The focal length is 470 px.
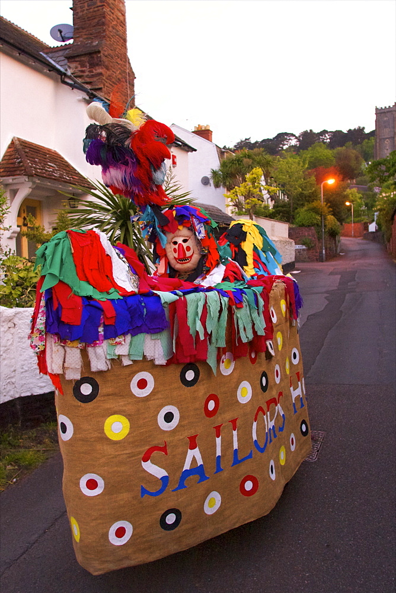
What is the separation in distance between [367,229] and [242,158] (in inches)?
1799

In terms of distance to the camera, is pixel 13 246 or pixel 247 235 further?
pixel 13 246

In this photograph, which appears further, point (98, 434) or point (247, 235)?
point (247, 235)

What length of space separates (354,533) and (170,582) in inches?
44.3

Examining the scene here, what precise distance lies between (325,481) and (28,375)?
2.69m

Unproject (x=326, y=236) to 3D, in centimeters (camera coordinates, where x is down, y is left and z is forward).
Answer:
(-405, -876, 3198)

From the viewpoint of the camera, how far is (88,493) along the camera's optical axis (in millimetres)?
2035

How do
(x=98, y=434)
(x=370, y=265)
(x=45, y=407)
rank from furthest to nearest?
(x=370, y=265)
(x=45, y=407)
(x=98, y=434)

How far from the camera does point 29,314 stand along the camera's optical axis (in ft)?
13.9

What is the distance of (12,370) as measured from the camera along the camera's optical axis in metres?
4.18

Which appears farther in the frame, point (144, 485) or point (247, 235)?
point (247, 235)

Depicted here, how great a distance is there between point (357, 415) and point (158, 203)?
3.11 metres

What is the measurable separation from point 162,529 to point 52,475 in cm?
185

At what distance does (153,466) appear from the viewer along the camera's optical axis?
2107 mm

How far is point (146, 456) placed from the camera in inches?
82.1

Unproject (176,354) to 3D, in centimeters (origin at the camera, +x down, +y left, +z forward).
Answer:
(26, 10, 213)

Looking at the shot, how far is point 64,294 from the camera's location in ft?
6.30

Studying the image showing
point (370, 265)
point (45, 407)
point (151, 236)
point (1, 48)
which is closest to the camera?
point (151, 236)

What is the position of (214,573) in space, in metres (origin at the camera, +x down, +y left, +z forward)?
(1.45, -0.09, 2.47)

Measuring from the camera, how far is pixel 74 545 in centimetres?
215

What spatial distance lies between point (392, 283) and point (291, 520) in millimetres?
14289

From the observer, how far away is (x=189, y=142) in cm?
2877

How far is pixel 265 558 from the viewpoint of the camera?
2.57m
